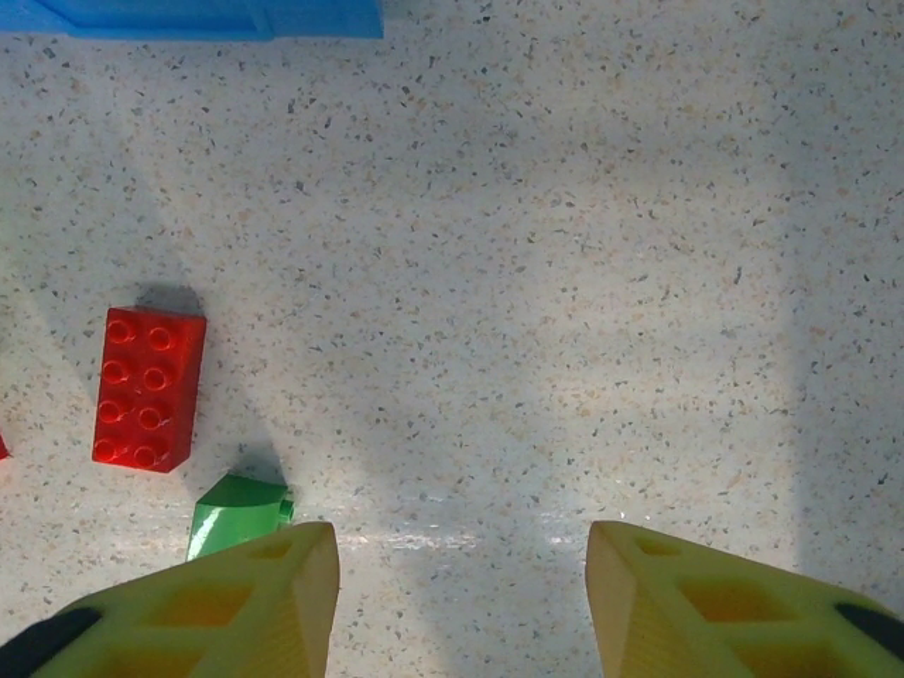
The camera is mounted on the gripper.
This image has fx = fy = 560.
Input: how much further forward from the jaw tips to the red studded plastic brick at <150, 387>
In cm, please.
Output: 11.5 cm.
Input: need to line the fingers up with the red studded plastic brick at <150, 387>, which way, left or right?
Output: Left.
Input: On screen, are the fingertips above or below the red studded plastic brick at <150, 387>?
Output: Below.
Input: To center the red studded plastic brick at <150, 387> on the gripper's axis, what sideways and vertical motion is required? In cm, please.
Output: 12.0 cm left, 3.7 cm down.
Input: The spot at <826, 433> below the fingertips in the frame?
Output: No.
